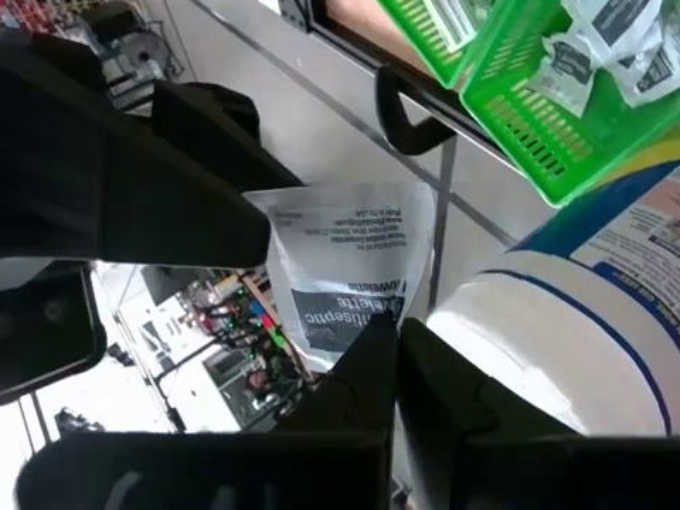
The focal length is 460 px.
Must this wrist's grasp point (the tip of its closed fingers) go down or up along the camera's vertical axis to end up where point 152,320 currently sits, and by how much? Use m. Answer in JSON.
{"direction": "down", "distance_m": 0.548}

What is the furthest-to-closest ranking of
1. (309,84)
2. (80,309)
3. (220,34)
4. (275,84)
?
(220,34), (275,84), (309,84), (80,309)

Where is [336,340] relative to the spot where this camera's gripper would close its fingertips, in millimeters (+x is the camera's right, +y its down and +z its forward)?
(-16, 2, 7)

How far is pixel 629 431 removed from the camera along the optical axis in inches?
6.09

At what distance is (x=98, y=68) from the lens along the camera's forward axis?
156mm

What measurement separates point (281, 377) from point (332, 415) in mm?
3997

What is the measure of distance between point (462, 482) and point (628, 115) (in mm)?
311

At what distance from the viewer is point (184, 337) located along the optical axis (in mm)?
3987

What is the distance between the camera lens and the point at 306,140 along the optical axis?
3451 mm

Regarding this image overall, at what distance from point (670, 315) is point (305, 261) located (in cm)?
14.1

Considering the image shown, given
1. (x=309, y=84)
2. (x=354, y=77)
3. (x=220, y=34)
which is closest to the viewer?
(x=354, y=77)

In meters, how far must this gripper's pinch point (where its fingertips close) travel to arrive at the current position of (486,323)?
0.079

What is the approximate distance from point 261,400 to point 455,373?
4050mm

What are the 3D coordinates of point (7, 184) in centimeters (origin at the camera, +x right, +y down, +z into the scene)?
(-7.5, -1.6, 10.6)

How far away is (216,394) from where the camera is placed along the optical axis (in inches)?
153.92

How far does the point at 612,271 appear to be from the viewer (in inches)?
6.75

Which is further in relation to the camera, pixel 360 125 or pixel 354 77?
pixel 360 125

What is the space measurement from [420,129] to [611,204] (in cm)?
31.1

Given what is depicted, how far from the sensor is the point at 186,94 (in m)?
0.150

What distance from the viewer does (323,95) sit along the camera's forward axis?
9.055ft

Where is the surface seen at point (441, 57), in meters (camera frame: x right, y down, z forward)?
(0.076, -0.148, 0.341)

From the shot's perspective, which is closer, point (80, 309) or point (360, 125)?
point (80, 309)

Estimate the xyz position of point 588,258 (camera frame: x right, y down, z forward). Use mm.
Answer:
(100, 1, 179)

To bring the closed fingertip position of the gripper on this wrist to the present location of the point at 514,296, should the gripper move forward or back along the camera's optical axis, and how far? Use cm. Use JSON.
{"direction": "forward", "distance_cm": 6.8}

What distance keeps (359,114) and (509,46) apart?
2322mm

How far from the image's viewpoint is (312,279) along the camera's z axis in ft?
0.360

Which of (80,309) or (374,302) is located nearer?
(374,302)
